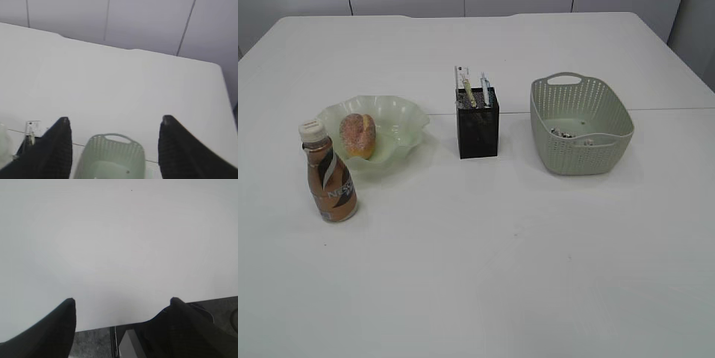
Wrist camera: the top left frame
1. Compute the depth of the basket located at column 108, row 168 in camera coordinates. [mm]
approximately 695 millimetres
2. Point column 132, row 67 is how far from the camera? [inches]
approximately 42.9 inches
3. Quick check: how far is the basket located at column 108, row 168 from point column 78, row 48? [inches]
approximately 25.5 inches
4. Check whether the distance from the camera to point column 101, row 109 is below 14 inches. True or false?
false
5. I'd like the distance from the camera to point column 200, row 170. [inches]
approximately 3.0 inches
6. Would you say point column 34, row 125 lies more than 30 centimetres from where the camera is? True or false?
true
